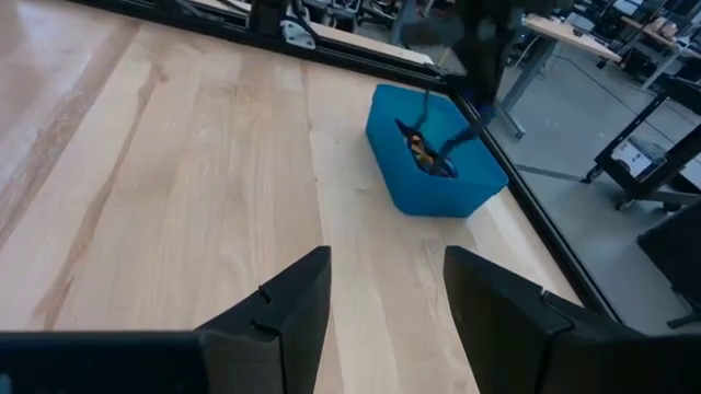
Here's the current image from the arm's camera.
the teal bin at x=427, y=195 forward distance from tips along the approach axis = 10.5 in
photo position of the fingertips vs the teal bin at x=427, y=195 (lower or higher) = lower
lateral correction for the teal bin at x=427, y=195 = right
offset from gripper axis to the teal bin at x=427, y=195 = right 2.8 in; down 3.0 in
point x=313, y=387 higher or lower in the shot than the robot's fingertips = lower
